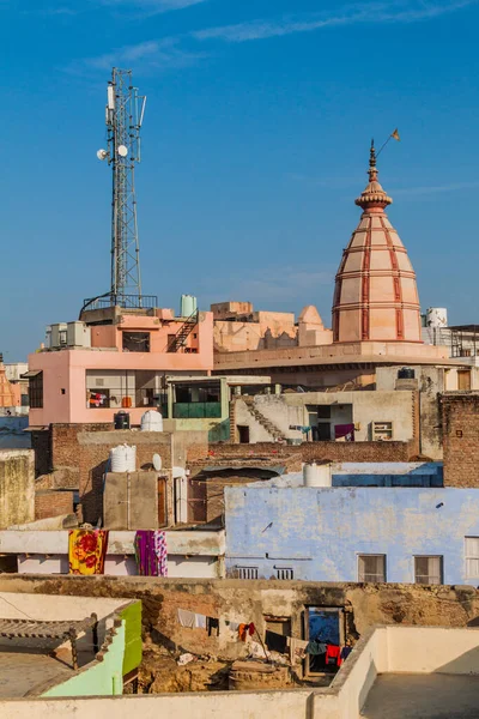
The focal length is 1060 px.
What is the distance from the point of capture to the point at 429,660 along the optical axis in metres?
14.9

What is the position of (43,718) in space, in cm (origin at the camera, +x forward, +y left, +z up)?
(1240, 230, -421)

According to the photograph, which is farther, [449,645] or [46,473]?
[46,473]

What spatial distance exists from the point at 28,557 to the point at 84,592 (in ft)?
15.4

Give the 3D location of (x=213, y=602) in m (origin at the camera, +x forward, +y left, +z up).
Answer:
(18.86, 0.46, -4.33)

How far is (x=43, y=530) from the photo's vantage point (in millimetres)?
25031

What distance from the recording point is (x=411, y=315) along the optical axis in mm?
50906

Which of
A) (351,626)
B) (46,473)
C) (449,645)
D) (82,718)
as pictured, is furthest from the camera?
(46,473)

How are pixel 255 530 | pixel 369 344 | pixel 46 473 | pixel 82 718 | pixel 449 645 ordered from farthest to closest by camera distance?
pixel 369 344, pixel 46 473, pixel 255 530, pixel 449 645, pixel 82 718

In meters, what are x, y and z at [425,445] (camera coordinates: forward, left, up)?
(37.84, -6.68, -3.07)

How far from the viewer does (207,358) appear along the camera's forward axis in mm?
49656

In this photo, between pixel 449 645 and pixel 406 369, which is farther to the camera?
pixel 406 369

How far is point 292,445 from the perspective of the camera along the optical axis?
116 feet

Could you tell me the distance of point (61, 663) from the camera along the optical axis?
1677 cm

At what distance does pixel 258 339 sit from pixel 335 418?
21.6m

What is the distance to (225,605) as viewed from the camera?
1886cm

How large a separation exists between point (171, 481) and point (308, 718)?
1426 centimetres

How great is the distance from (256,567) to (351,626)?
448 centimetres

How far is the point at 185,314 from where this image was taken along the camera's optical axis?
5038 centimetres

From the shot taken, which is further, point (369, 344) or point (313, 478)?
point (369, 344)

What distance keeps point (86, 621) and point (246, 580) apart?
3169 mm

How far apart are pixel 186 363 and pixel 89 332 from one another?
481 centimetres

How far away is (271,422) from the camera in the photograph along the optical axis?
40406mm
